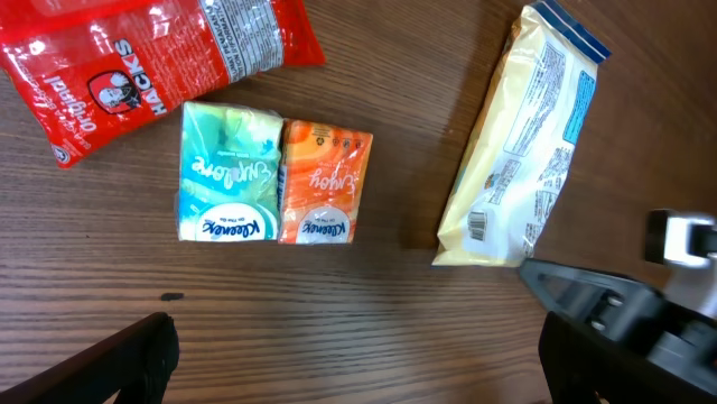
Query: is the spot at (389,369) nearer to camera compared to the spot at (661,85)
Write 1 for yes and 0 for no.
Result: 1
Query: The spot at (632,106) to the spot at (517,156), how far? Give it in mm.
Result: Approx. 227 millimetres.
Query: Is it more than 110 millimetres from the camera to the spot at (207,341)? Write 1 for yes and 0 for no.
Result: 1
